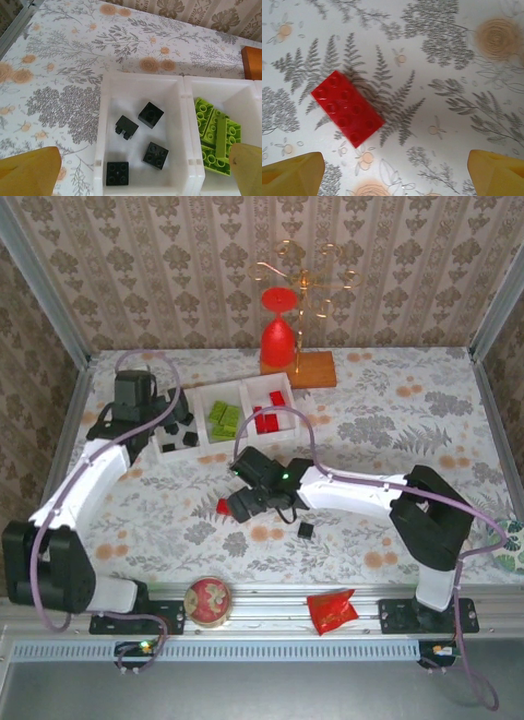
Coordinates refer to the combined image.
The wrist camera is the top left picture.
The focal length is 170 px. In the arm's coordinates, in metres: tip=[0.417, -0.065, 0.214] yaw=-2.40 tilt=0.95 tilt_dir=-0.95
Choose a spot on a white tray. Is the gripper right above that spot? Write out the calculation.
White tray: at (188, 118)
Spot straight below the gripper: (124, 171)
Offset right in the image ≈ 0.081 m
Offset up in the image ≈ 0.063 m
Image right, in the arm's axes = (cos(yaw), sin(yaw)) = (cos(-2.40), sin(-2.40)) = (-0.737, -0.675)
Image up, in the arm's axes = (-sin(yaw), cos(yaw)) = (0.675, -0.737)
Move = offset right × image right + offset up × image up = 0.081 × (-0.737, -0.675) + 0.063 × (0.675, -0.737) = (-0.017, -0.101) m
New position = tip + move = (0.417, -0.065) + (-0.017, -0.101) = (0.400, -0.166) m
Distance to move = √((-0.017)² + (-0.101)²) = 0.102 m
Lined up (within 0.02 m)? 0.102 ≥ 0.02, so no
